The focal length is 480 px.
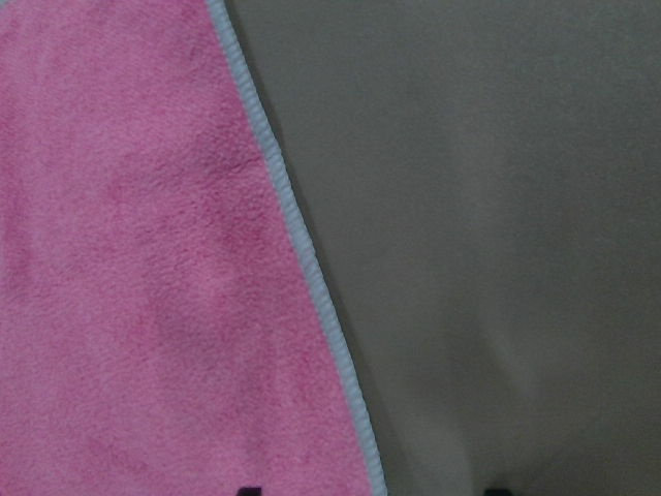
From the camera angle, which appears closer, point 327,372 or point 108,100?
point 327,372

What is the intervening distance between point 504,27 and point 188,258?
0.428 ft

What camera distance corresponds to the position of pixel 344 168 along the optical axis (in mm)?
158

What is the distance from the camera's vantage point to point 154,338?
0.602ft

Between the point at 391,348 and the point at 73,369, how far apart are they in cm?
13.6

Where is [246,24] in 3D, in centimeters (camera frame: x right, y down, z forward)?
(-3.0, -7.8, 16.7)

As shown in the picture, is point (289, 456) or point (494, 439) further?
point (289, 456)

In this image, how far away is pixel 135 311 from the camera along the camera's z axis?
0.611 ft

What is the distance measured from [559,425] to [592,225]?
0.058 meters

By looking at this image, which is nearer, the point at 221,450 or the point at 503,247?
the point at 503,247

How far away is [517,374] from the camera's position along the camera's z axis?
14.2 centimetres

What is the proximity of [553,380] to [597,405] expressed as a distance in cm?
1.3

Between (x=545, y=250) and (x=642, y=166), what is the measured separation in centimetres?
3.3

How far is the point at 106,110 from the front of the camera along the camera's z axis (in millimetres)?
188

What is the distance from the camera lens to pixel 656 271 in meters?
0.129

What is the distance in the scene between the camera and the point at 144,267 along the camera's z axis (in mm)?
185

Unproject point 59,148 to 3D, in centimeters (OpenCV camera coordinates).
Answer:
(-11.3, -4.1, 19.8)

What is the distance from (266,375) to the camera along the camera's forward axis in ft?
0.551

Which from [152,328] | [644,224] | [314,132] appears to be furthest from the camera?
[152,328]

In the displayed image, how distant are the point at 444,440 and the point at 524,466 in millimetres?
24

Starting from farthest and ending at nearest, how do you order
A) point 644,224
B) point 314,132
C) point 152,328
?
1. point 152,328
2. point 314,132
3. point 644,224

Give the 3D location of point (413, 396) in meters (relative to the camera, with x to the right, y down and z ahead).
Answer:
(0.027, 0.048, 0.153)

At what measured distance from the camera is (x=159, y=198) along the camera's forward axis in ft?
0.596
